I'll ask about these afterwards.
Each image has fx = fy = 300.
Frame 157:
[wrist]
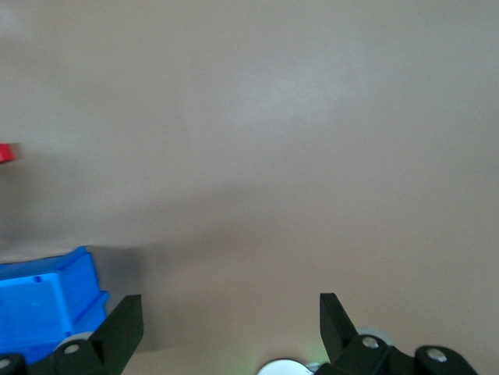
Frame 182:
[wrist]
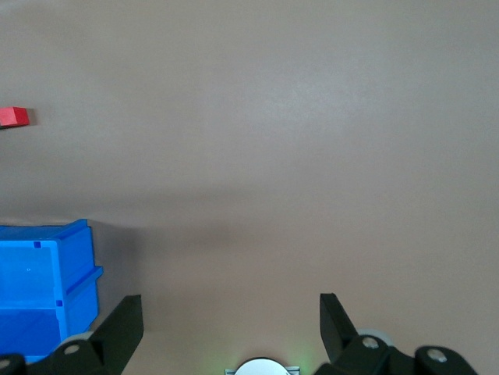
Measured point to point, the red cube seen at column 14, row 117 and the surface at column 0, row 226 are 270mm apart.
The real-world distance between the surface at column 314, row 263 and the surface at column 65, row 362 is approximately 646mm.
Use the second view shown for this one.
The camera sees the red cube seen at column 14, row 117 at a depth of 613mm.
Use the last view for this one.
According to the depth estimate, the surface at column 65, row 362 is 97mm from the camera.
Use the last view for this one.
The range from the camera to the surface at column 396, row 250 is 686mm.
